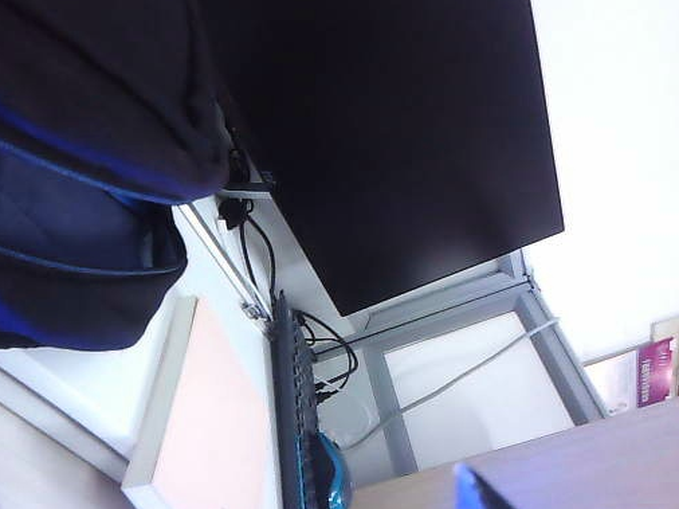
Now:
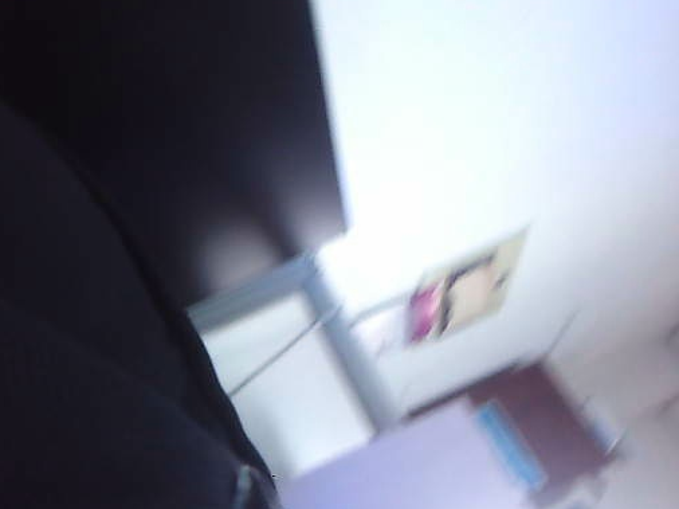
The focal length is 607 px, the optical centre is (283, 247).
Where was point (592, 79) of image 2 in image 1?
out of view
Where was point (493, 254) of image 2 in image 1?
out of view
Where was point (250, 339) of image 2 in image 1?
[463, 344]
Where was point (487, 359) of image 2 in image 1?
out of view
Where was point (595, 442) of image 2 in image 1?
out of view
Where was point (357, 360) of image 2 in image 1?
[569, 368]
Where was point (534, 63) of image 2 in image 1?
out of view
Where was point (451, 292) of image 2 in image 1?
out of view
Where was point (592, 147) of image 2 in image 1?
out of view
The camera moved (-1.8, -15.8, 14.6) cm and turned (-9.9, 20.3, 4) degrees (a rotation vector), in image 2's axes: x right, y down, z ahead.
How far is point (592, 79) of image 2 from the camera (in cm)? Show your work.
Match in image 1: out of view, so can't triangulate
Depth ≈ 91.9 cm
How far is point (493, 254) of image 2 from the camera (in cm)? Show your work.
Match in image 1: out of view, so can't triangulate
Depth ≈ 121.6 cm
